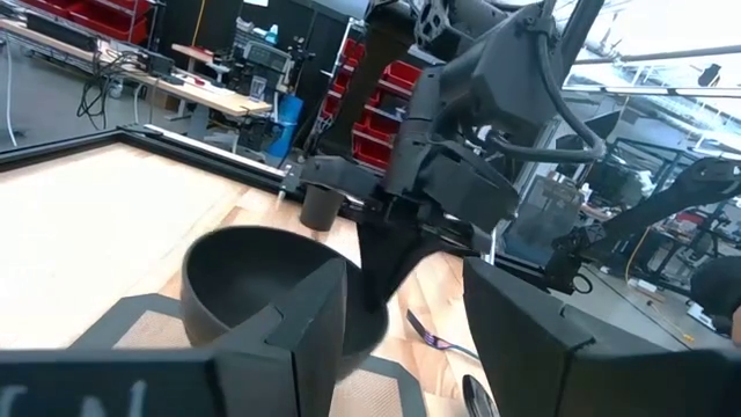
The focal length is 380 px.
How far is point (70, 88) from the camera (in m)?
3.450
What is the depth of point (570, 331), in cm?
6.3
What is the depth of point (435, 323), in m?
0.517
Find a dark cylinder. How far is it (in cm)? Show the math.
Pixel: (322, 200)
Opposite edges: (303, 204), (335, 213)
Size in pixels = sqrt((335 - 303)^2 + (213 - 204)^2) = 33 px
Physical size: about 5.9 cm
Distance = focal length * physical size / size in pixels = 380 * 5.9 / 33 = 67.9 cm
